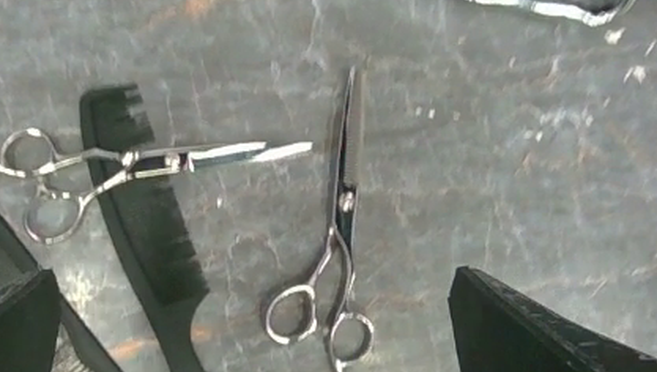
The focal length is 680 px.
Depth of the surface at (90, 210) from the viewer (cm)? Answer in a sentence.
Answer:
Relative to the camera, the surface at (90, 210) sits at a depth of 32.3 cm.
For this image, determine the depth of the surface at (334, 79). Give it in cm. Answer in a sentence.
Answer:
The camera is separated from the surface at (334, 79) by 36.0 cm.
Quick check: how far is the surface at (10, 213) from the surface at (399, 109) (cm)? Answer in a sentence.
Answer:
The Euclidean distance from the surface at (10, 213) to the surface at (399, 109) measures 20.3 cm.
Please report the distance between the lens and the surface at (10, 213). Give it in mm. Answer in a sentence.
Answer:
The distance between the lens and the surface at (10, 213) is 315 mm.
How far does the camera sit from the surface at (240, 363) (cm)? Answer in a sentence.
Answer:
In camera coordinates, the surface at (240, 363) has a depth of 32.8 cm.
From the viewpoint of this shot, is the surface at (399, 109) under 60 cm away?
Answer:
Yes.
